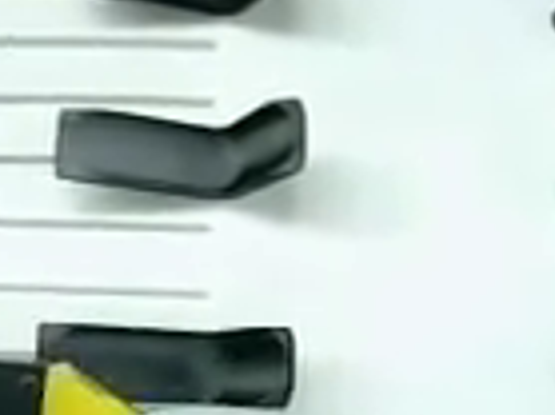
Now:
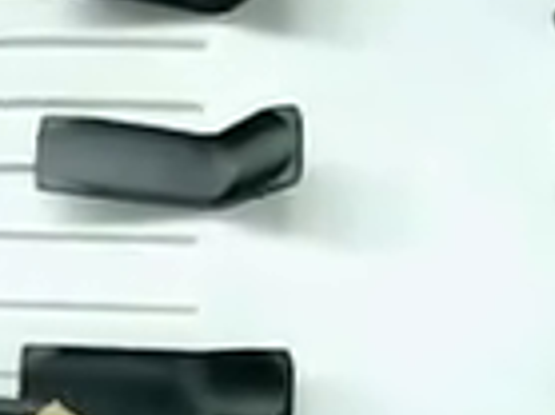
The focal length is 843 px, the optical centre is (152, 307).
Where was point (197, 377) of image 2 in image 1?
[207, 356]
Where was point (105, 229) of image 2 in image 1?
[122, 217]
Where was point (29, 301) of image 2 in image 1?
[48, 285]
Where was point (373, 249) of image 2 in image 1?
[374, 238]
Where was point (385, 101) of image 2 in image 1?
[387, 98]
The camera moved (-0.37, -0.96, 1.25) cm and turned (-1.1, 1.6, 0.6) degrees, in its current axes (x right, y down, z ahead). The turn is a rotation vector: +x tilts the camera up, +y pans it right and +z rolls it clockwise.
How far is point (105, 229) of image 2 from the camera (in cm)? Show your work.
Same point in image 1: (122, 217)
Lens distortion: small
Without the rotation = (122, 217) rotated by (1.1, -1.6, -0.6) degrees = (97, 201)
Parallax in y = 201 − 229 = -28 px
Pixels from centre = 201 − 307 = -106 px
Depth = (focal length × move down − pixels from centre × move ahead) ÷ parallax = (843 × (-0.96) − (-106) × 1.25) ÷ (-28) = (-809.28 − (-132.5)) ÷ (-28) = -676.78 ÷ (-28) = 24.2 cm
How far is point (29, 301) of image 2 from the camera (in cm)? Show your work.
Same point in image 1: (48, 285)
Lens distortion: small
Without the rotation = (48, 285) rotated by (1.1, -1.6, -0.6) degrees = (24, 270)
Parallax in y = 270 − 301 = -31 px
Pixels from centre = 270 − 307 = -37 px
Depth = (focal length × move down − pixels from centre × move ahead) ÷ parallax = (843 × (-0.96) − (-37) × 1.25) ÷ (-31) = (-809.28 − (-46.25)) ÷ (-31) = -763.03 ÷ (-31) = 24.6 cm
